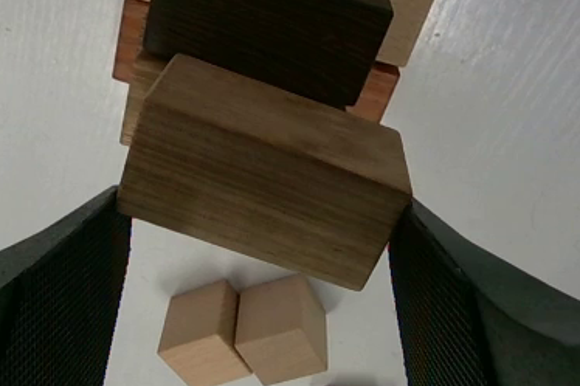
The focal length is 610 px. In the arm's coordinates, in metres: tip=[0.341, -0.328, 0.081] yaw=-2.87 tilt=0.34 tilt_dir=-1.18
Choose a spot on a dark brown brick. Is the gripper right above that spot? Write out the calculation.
Dark brown brick: at (267, 16)
Where the gripper would land: (258, 196)
Error right in the image ≈ 0.001 m
Error up in the image ≈ 0.037 m
Image right, in the arm's axes = (cos(yaw), sin(yaw)) = (cos(-2.87), sin(-2.87)) = (-0.963, -0.268)
Image up, in the arm's axes = (-sin(yaw), cos(yaw)) = (0.268, -0.963)
Move = error right × image right + error up × image up = 0.001 × (-0.963, -0.268) + 0.037 × (0.268, -0.963) = (0.009, -0.036) m
New position = tip + move = (0.341, -0.328) + (0.009, -0.036) = (0.350, -0.364) m
Length of the move = √(0.009² + (-0.036)²) = 0.037 m
Lined up (within 0.02 m)? 0.037 ≥ 0.02, so no
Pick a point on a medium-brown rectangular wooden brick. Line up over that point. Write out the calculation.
Medium-brown rectangular wooden brick: at (262, 183)
Where the gripper would land: (258, 196)
Error right in the image ≈ 0.002 m
Error up in the image ≈ 0.016 m
Image right, in the arm's axes = (cos(yaw), sin(yaw)) = (cos(-2.87), sin(-2.87)) = (-0.963, -0.268)
Image up, in the arm's axes = (-sin(yaw), cos(yaw)) = (0.268, -0.963)
Move = error right × image right + error up × image up = 0.002 × (-0.963, -0.268) + 0.016 × (0.268, -0.963) = (0.002, -0.016) m
New position = tip + move = (0.341, -0.328) + (0.002, -0.016) = (0.343, -0.344) m
Length of the move = √(0.002² + (-0.016)²) = 0.016 m
Already lined up (within 0.02 m)? 0.016 < 0.02, so yes
